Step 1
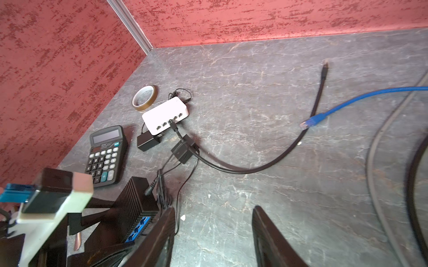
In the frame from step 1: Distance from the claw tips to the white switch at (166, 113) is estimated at 12.3 in.
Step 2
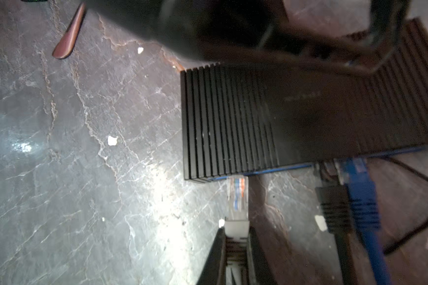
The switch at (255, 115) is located 2.6 in from the end effector's fingertips.
